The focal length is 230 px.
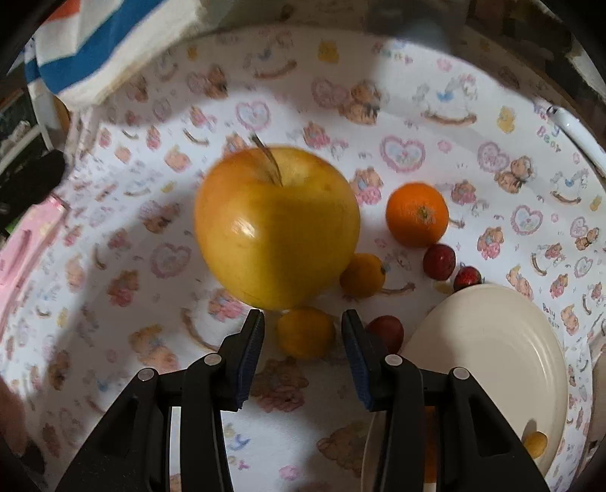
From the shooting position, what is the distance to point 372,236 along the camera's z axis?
17.7 centimetres

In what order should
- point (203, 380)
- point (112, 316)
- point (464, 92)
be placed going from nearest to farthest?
1. point (203, 380)
2. point (464, 92)
3. point (112, 316)

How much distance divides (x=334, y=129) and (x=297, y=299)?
134mm

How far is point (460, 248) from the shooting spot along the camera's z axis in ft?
0.568

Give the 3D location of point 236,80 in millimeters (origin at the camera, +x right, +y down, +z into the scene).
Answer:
(-57, -150, 151)

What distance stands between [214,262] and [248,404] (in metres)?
0.077

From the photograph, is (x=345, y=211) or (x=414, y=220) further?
(x=414, y=220)

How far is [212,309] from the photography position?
0.134m

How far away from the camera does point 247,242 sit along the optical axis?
0.299 feet

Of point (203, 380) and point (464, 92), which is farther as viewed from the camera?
point (464, 92)

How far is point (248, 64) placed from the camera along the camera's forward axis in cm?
13.6

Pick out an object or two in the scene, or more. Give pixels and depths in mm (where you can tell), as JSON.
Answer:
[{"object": "small yellow-orange fruit", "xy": [306, 332], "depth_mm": 106}, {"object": "cream plate", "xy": [489, 347], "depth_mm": 113}, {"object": "small yellow fruit", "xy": [534, 443]}, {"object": "apple", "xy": [277, 230], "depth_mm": 88}]

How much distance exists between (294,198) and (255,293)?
45 millimetres

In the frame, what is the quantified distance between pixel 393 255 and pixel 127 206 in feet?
0.844

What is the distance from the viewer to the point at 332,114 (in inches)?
6.02

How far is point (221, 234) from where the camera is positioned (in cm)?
9.4

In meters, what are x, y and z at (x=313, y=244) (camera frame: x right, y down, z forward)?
(0.004, -0.005, 0.094)

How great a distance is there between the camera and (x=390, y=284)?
6.00 inches
